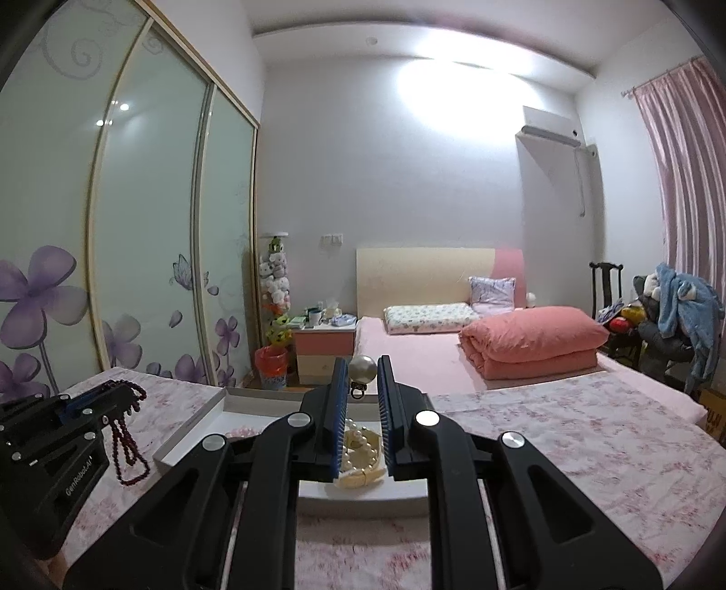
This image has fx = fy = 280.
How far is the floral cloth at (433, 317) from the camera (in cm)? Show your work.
Actual span ≈ 64.5 cm
Edges: (385, 320), (478, 316)
Span in pixels = √((478 - 385)² + (320 - 316)²) = 93 px
Depth = focal length × actual span / span in pixels = 280 × 64.5 / 93 = 194.2 cm
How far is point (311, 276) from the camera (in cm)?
229.3
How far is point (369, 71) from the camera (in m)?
2.063
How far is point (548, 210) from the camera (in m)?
2.179
